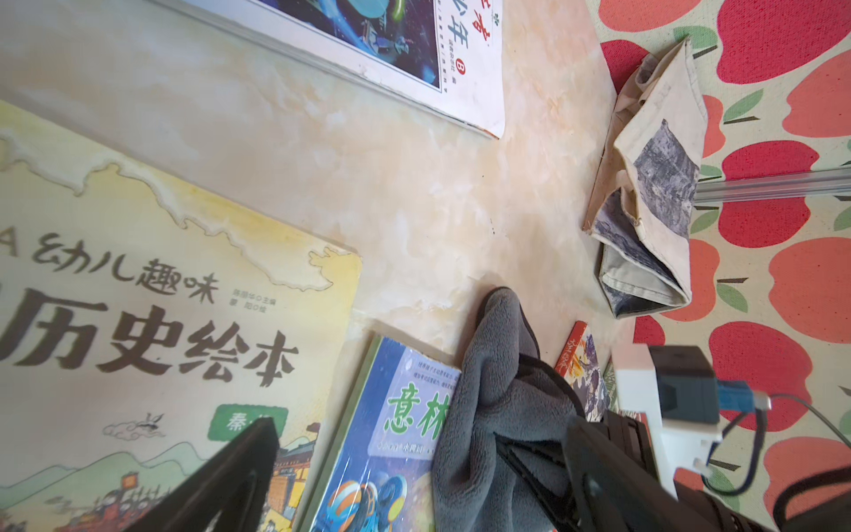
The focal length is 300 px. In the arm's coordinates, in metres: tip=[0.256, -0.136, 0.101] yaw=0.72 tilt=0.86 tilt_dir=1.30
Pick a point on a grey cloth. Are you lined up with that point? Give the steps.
Grey cloth: pixel (509, 400)
Where the gripper would land if lowered vertically: (310, 361)
Offset right in the image ≈ 0.129 m
Offset up in the image ≈ -0.050 m
Image right, in the arm's axes = (cos(yaw), sin(yaw)) = (cos(0.72), sin(0.72)) = (0.752, 0.659)
Image up, in the arm's axes = (-sin(yaw), cos(yaw)) = (-0.659, 0.752)
Move = offset right × image right + offset up × image up = 0.129 × (0.752, 0.659) + (-0.050) × (-0.659, 0.752) = (0.130, 0.047) m
Target = tip + move = (0.256, -0.136) + (0.130, 0.047) = (0.386, -0.089) m
Length of the move = √(0.130² + 0.047²) = 0.138 m
Lined up (within 0.02 m)? 0.138 ≥ 0.02, so no
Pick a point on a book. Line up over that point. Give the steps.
Book: pixel (373, 486)
Where the gripper would land if lowered vertically: (310, 361)
Offset right in the image ≈ 0.037 m
Offset up in the image ≈ -0.082 m
Image right, in the arm's axes = (cos(yaw), sin(yaw)) = (cos(0.72), sin(0.72)) = (0.752, 0.659)
Image up, in the arm's axes = (-sin(yaw), cos(yaw)) = (-0.659, 0.752)
Move = offset right × image right + offset up × image up = 0.037 × (0.752, 0.659) + (-0.082) × (-0.659, 0.752) = (0.082, -0.037) m
Target = tip + move = (0.256, -0.136) + (0.082, -0.037) = (0.338, -0.173) m
Length of the move = √(0.082² + (-0.037)²) = 0.090 m
Lined up before the move (within 0.02 m)? 0.090 ≥ 0.02, so no
